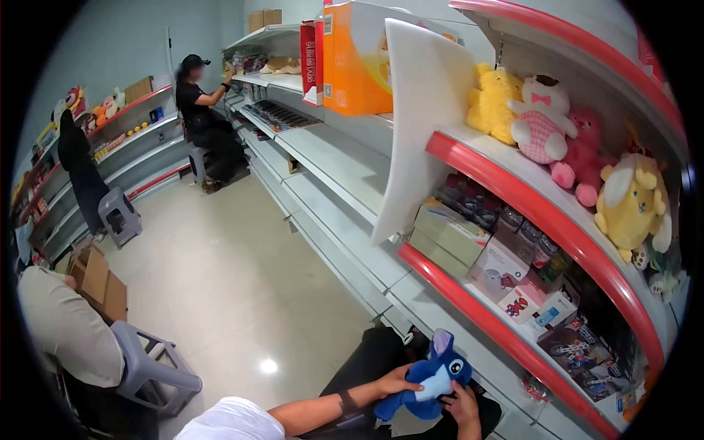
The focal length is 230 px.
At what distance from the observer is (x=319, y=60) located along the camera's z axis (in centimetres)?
43.5

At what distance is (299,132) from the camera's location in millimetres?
1098

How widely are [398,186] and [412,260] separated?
0.860 feet

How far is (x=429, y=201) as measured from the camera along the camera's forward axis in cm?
53.5

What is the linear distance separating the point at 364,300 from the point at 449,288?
0.64 m

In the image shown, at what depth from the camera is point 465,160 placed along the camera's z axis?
35.9cm

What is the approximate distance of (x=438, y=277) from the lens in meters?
0.55

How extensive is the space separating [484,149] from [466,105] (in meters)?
0.18

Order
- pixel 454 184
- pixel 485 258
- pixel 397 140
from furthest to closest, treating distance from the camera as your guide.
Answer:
pixel 454 184 → pixel 485 258 → pixel 397 140

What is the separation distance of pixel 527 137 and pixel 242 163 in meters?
2.27

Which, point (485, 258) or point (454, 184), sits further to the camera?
point (454, 184)

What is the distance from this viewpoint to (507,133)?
1.249ft

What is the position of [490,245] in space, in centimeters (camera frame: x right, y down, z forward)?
(31.0, 6.0, 43.4)

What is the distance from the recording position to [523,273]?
381 millimetres

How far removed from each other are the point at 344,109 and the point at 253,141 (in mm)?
1562

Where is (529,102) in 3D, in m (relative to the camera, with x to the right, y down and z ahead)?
(0.386, -0.255, 0.327)

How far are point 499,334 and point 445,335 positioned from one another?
0.493ft

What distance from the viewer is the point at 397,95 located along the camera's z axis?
31.0cm

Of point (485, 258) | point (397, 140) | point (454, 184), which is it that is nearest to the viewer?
point (397, 140)

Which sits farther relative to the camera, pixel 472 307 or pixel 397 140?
pixel 472 307

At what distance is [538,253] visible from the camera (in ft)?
1.34

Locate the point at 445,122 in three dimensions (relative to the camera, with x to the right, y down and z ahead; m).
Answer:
(0.193, -0.202, 0.410)
